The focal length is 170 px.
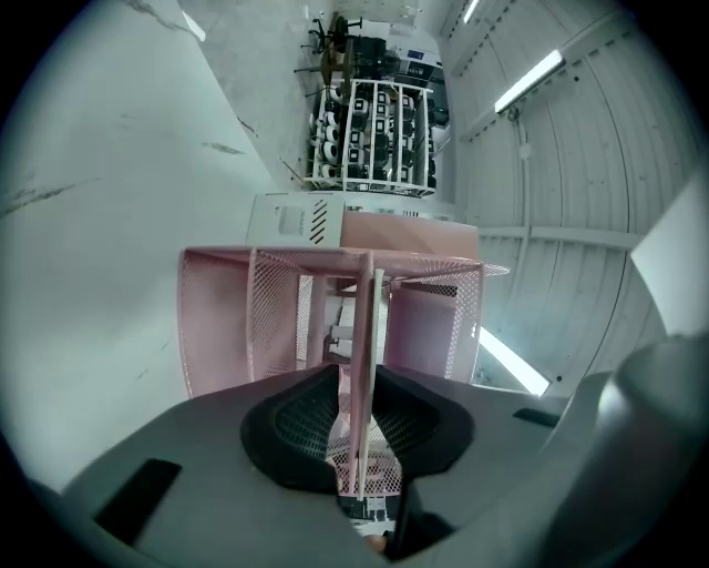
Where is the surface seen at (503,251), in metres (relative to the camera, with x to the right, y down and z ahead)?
(2.016, -0.429, 1.822)

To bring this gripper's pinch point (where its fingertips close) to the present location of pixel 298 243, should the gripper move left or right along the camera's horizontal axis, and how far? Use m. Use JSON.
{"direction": "left", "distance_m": 0.074}

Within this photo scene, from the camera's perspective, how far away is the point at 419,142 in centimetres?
220.7

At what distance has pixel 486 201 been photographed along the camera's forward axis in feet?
6.810

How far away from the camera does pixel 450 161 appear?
8.564 feet

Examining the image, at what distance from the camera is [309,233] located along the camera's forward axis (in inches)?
7.40

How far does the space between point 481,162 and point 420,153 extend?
3.557ft

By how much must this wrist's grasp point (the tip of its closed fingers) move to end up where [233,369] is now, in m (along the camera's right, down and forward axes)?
(-0.157, 0.053, 0.054)

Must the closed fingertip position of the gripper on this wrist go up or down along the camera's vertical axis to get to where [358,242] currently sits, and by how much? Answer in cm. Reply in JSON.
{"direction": "up", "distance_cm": 10.2}

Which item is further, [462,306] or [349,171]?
[349,171]

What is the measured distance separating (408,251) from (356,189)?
2.795 metres

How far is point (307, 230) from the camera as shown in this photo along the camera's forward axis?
188 millimetres

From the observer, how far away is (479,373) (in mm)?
1792

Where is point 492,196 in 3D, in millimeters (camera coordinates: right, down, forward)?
(2072, -1301, 1948)

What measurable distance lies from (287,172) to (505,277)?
3.022 metres

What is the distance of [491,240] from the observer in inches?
80.82

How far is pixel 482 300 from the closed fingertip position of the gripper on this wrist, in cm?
9.9

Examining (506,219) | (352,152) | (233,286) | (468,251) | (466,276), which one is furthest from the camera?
(352,152)

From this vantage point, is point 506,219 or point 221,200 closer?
point 221,200

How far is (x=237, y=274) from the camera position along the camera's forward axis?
0.173 meters

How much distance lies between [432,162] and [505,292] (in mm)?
2279

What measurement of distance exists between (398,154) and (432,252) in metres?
2.873

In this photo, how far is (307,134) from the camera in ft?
6.270

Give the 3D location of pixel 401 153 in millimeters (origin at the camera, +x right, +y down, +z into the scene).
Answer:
(729, -2048, 2216)

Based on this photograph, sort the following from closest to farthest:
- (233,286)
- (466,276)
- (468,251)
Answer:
(466,276), (233,286), (468,251)

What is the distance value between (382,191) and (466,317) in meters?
2.956

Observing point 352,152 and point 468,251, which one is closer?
point 468,251
